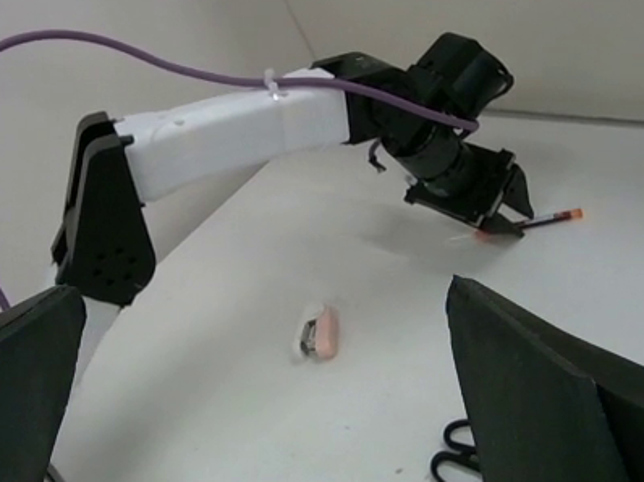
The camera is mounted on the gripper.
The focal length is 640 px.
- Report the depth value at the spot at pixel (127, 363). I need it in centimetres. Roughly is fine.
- Approximately 80 centimetres.
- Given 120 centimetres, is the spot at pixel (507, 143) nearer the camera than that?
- yes
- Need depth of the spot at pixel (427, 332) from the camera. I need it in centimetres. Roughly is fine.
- Estimated at 65 centimetres.
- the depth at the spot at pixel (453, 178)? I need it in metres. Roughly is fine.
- The depth is 0.61 metres.
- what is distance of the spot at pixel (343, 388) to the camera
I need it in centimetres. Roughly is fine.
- Approximately 64 centimetres.
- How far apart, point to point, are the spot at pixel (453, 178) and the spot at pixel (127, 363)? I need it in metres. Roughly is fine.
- Estimated: 0.47 metres.
